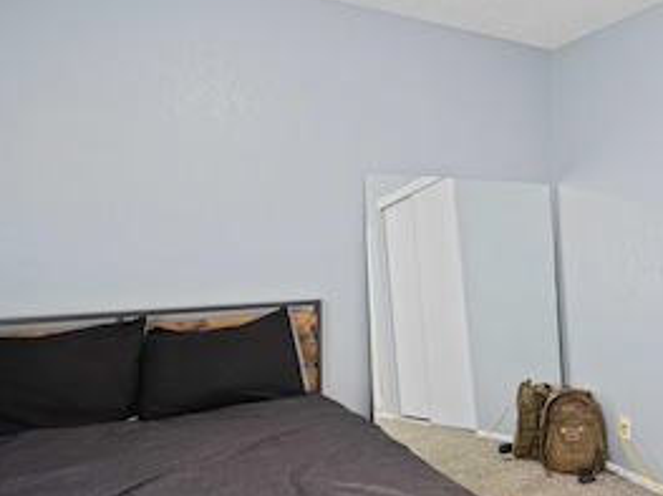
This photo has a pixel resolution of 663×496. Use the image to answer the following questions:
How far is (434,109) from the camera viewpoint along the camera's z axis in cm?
336

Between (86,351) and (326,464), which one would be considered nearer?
(326,464)

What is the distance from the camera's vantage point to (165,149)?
9.57ft

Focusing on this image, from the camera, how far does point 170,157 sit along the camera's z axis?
2922mm

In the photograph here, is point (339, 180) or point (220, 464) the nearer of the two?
point (220, 464)

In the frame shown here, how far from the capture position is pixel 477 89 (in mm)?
3463

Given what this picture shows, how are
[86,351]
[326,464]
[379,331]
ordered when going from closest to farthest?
[326,464]
[86,351]
[379,331]

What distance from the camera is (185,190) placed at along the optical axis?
2.95 metres

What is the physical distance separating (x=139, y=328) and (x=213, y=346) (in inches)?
11.0

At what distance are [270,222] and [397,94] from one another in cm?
93

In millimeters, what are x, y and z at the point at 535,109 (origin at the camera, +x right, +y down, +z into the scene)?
(1235, -831, 3611)

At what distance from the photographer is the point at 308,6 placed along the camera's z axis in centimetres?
313

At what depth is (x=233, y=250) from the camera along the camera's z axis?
3.01m

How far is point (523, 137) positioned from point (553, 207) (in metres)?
0.46

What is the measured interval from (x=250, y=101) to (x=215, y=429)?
4.83 feet

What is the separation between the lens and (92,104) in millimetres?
2829

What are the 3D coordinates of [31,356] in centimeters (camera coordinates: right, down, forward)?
(-98, 38, 251)

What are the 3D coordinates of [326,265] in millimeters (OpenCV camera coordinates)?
(15, 86, 3154)

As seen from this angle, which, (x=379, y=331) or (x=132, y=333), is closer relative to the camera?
(x=132, y=333)

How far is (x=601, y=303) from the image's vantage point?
3.22 m

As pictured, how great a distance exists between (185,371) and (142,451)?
518 mm

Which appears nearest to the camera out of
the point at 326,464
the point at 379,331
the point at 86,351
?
the point at 326,464

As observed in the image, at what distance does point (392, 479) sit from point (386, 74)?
2.17m
